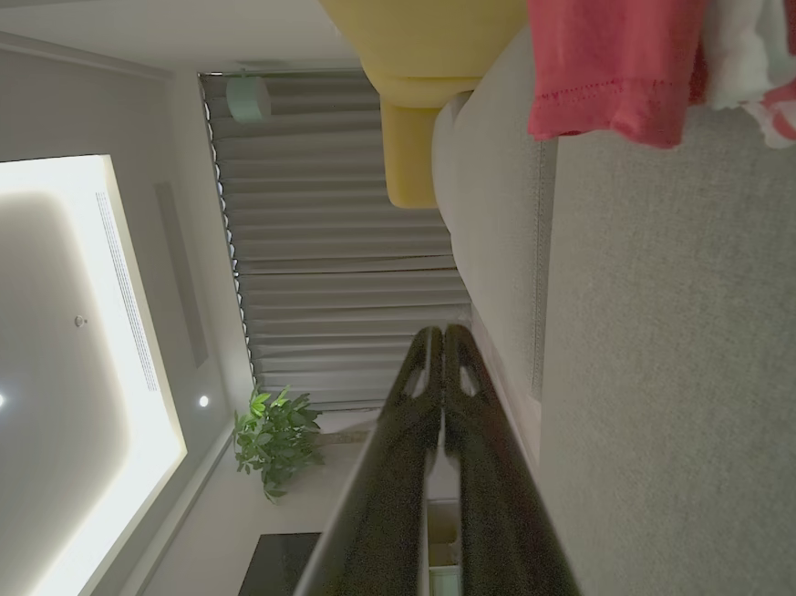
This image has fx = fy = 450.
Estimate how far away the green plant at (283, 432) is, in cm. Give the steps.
True size ≈ 71.2 cm
Edges: (238, 470), (311, 410)
Size in the image = √((311 - 238)² + (470 - 410)²) = 94 px
Depth = focal length × true size / size in the image = 450 × 71.2 / 94 = 340.9 cm
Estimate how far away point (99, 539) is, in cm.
259.7
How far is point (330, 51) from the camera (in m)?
2.654
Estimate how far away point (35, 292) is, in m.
2.367
